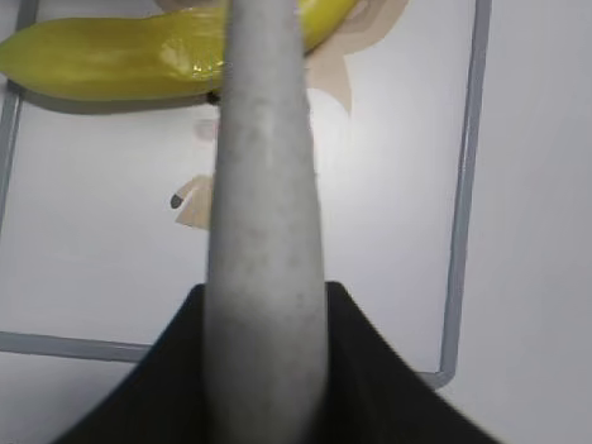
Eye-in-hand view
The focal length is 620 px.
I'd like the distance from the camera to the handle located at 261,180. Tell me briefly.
Close to 0.097 metres.
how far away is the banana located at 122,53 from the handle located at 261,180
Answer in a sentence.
I'd say 0.182 metres.
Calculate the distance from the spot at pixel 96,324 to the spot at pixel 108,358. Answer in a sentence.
That's roughly 0.016 metres.
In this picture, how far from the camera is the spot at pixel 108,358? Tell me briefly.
Looks like 0.278 metres.
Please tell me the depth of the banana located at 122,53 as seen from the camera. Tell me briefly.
Maybe 0.255 metres.
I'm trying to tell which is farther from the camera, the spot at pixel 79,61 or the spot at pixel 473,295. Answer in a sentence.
My answer is the spot at pixel 473,295.
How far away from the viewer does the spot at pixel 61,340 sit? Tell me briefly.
Roughly 0.275 metres.
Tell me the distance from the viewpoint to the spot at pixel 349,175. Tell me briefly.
Roughly 0.295 metres.
